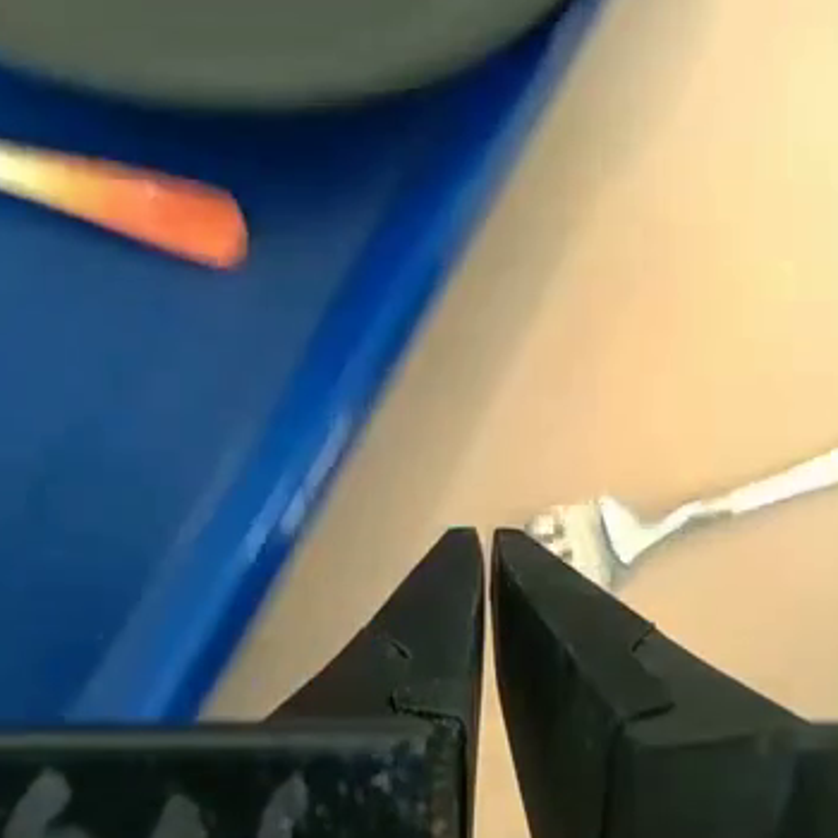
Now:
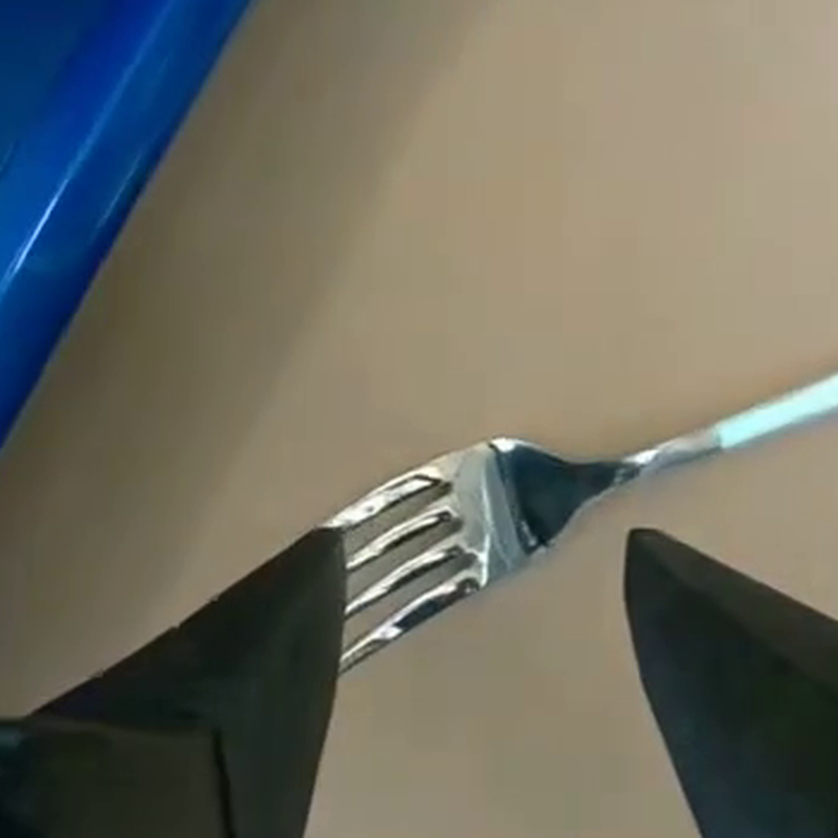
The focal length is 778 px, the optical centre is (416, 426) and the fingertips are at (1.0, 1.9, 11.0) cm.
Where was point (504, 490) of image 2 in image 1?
[599, 534]
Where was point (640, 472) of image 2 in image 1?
[682, 526]
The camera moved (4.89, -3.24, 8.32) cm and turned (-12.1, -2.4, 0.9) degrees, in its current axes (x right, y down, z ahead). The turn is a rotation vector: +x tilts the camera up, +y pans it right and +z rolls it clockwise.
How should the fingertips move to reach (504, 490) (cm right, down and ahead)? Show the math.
Match in image 1: (599, 534)
Lens distortion: small
Corrected for the turn = (599, 534) rotated by (12.1, 2.4, -0.9) degrees = (633, 366)
Shift in x = 633 - 504 = 129 px
Pixels from centre = 633 - 416 = 217 px
Depth = (focal length * move right - pixels from centre * move ahead) / shift = (778 * 4.89 - 217 * 8.32) / 129 = (3804.42 - 1805.44) / 129 = 1998.98 / 129 = 15.5 cm
Right of the camera = (x - centre x) * depth / focal length = (504 - 416) * 15.5 / 778 = 1.8 cm
Down from the camera = (y - centre y) * depth / focal length = (490 - 426) * 15.5 / 778 = 1.3 cm
Offset = (right, down, depth) - fingertips = (1.8, 1.3, 15.5) - (1.0, 1.9, 11.0) = (0.8, -0.6, 4.5) cm
Would closing now pinch that exact spot? no
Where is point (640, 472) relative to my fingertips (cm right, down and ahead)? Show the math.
Match in image 1: (682, 526)
Lens distortion: small
Corrected for the turn = (682, 526) rotated by (12.1, 2.4, -0.9) degrees = (718, 357)
Shift in y = 357 - 472 = -115 px
Pixels from centre = 357 - 426 = -69 px
Depth = (focal length * move down - pixels from centre * move ahead) / shift = (778 * (-3.24) - (-69) * 8.32) / (-115) = (-2520.72 - (-574.08)) / (-115) = -1946.64 / (-115) = 16.9 cm
Right of the camera = (x - centre x) * depth / focal length = (640 - 416) * 16.9 / 778 = 4.9 cm
Down from the camera = (y - centre y) * depth / focal length = (472 - 426) * 16.9 / 778 = 1.0 cm
Offset = (right, down, depth) - fingertips = (4.9, 1.0, 16.9) - (1.0, 1.9, 11.0) = (3.9, -0.9, 5.9) cm
Would closing now pinch that exact spot? no
